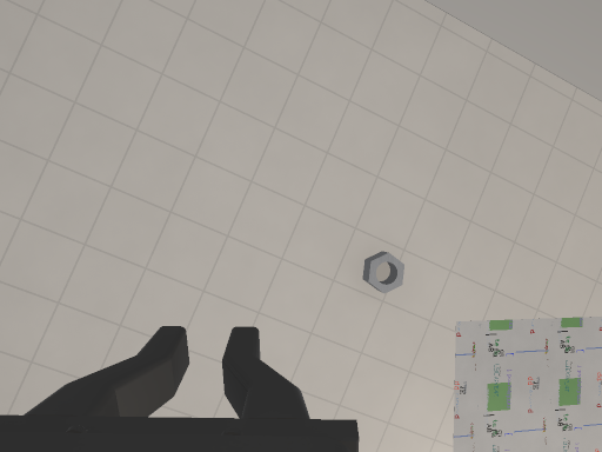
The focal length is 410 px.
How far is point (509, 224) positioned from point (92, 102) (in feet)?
1.301

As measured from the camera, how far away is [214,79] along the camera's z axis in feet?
1.173

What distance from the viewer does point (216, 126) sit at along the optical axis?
0.359 meters

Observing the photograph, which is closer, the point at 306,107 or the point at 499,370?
the point at 306,107

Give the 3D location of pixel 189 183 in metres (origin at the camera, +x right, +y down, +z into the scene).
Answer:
(-0.095, -0.037, 0.356)

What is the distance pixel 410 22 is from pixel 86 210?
33.3cm

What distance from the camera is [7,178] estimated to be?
1.088 feet

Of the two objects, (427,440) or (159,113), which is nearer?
(159,113)

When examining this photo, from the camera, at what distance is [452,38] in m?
0.394

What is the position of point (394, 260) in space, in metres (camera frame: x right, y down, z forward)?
(0.084, 0.031, 0.372)

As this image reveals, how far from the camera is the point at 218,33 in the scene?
0.357m

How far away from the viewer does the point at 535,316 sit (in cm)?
41.8

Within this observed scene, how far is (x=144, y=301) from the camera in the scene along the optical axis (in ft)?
1.156

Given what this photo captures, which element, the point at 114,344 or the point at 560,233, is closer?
the point at 114,344

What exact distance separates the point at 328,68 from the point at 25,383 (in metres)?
0.369

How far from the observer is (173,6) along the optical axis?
0.350 m

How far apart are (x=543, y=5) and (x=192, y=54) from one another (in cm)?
113.5

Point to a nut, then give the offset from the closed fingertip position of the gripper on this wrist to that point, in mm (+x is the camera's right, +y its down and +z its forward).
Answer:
(393, 276), offset (115, 5, 242)
